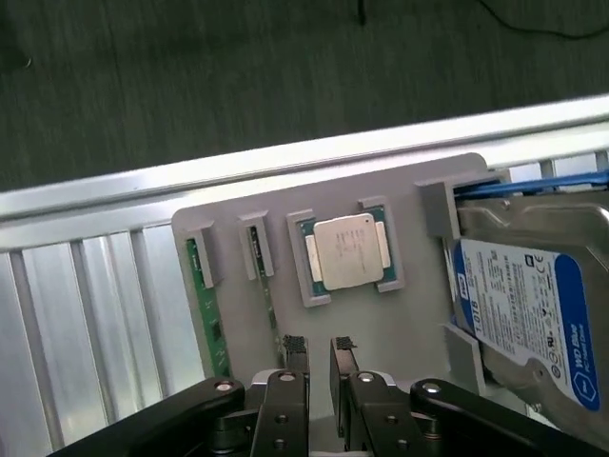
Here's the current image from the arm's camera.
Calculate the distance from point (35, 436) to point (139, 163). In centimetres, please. 91.7 centimetres.
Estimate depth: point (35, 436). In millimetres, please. 247 millimetres.
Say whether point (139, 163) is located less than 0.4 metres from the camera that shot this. No.
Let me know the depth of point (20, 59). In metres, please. 1.019 metres.
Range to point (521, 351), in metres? 0.171 metres.
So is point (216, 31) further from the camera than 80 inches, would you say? No.
